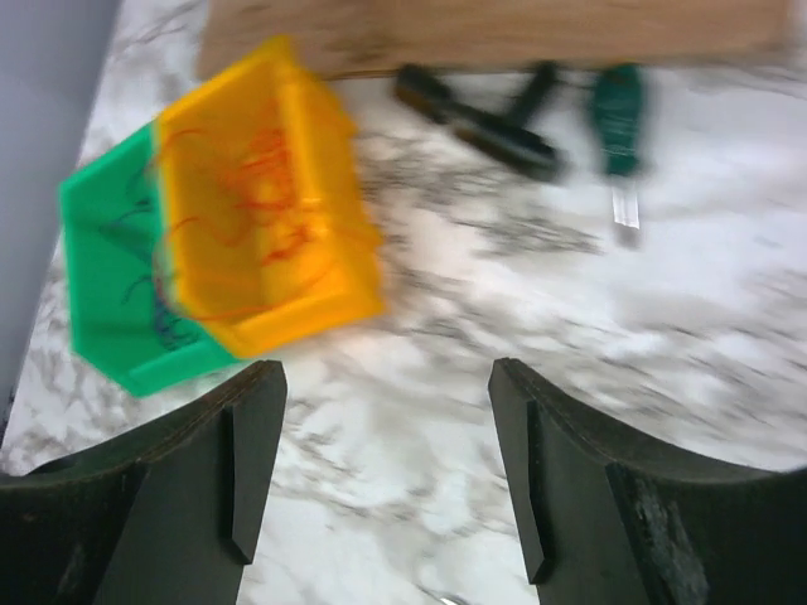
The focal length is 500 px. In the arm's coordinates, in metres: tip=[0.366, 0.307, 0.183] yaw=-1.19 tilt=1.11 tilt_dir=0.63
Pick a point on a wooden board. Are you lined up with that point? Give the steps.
Wooden board: pixel (343, 37)
Where the gripper would land if it went straight down: (523, 381)
Offset right in the picture ≈ -0.114 m
Offset up in the picture ≈ 0.257 m
Picture right, in the arm's axes = (cos(yaw), sin(yaw)) = (cos(-1.19), sin(-1.19)) = (0.372, -0.928)
Picture up, in the arm's axes = (-sin(yaw), cos(yaw)) = (0.928, 0.372)
Move = offset right × picture right + offset up × picture up = -0.114 × (0.372, -0.928) + 0.257 × (0.928, 0.372) = (0.196, 0.201) m
Target = tip + move = (0.366, 0.307) + (0.196, 0.201) = (0.562, 0.508) m
Length of the move = √(0.196² + 0.201²) = 0.281 m
Lined up (within 0.02 m)? 0.281 ≥ 0.02, so no
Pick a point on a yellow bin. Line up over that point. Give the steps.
Yellow bin: pixel (272, 240)
Where the gripper would land if it went straight down: (523, 381)
Offset right in the picture ≈ -0.187 m
Offset up in the picture ≈ 0.114 m
Picture right, in the arm's axes = (cos(yaw), sin(yaw)) = (cos(-1.19), sin(-1.19)) = (0.372, -0.928)
Picture up, in the arm's axes = (-sin(yaw), cos(yaw)) = (0.928, 0.372)
Move = offset right × picture right + offset up × picture up = -0.187 × (0.372, -0.928) + 0.114 × (0.928, 0.372) = (0.036, 0.216) m
Target = tip + move = (0.366, 0.307) + (0.036, 0.216) = (0.402, 0.523) m
Length of the move = √(0.036² + 0.216²) = 0.219 m
Lined up before the move (within 0.02 m)? 0.219 ≥ 0.02, so no
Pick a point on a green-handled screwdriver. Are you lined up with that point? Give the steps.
Green-handled screwdriver: pixel (618, 95)
Where the gripper would land if it went straight down: (523, 381)
Offset right in the picture ≈ 0.067 m
Offset up in the picture ≈ 0.144 m
Picture right, in the arm's axes = (cos(yaw), sin(yaw)) = (cos(-1.19), sin(-1.19)) = (0.372, -0.928)
Picture up, in the arm's axes = (-sin(yaw), cos(yaw)) = (0.928, 0.372)
Move = offset right × picture right + offset up × picture up = 0.067 × (0.372, -0.928) + 0.144 × (0.928, 0.372) = (0.159, -0.009) m
Target = tip + move = (0.366, 0.307) + (0.159, -0.009) = (0.525, 0.298) m
Length of the move = √(0.159² + (-0.009)²) = 0.159 m
Lined up (within 0.02 m)? 0.159 ≥ 0.02, so no
